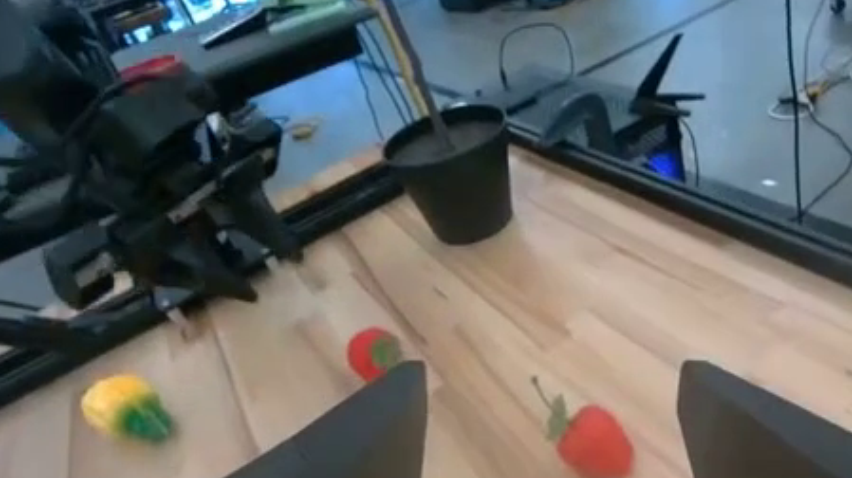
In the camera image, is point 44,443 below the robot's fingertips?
yes
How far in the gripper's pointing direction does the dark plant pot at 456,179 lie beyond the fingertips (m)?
0.43 m
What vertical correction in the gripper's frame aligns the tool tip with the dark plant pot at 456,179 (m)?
down 0.05 m
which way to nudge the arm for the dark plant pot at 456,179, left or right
left
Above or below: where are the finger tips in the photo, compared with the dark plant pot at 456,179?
below
